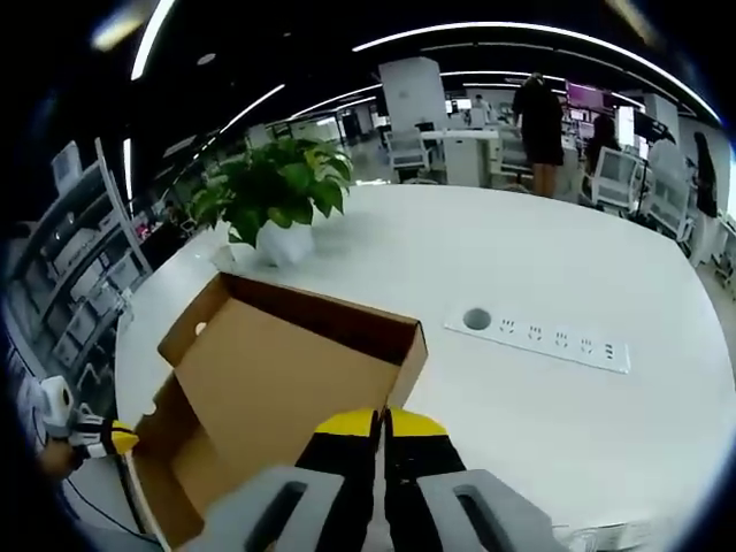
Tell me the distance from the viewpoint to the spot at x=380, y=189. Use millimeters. 892
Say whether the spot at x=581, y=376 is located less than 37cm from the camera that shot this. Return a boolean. true
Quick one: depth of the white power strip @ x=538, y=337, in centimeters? 28
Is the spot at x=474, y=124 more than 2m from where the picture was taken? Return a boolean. true
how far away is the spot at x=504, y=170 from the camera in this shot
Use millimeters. 2281
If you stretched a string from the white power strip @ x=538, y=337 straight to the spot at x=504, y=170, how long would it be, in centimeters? 279
